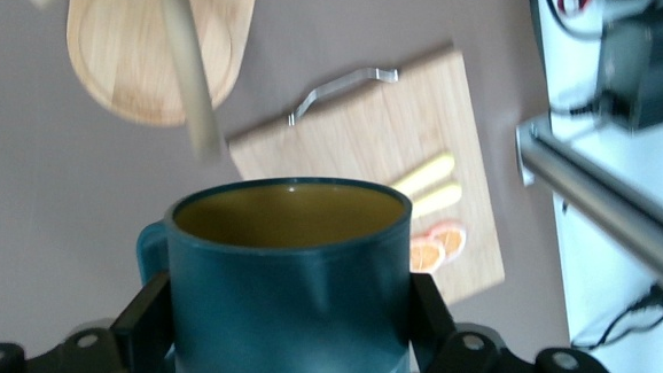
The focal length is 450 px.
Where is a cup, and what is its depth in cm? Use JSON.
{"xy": [288, 267], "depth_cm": 10.9}
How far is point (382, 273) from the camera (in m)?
0.12
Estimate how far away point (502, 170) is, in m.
0.51
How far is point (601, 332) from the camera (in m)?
0.72
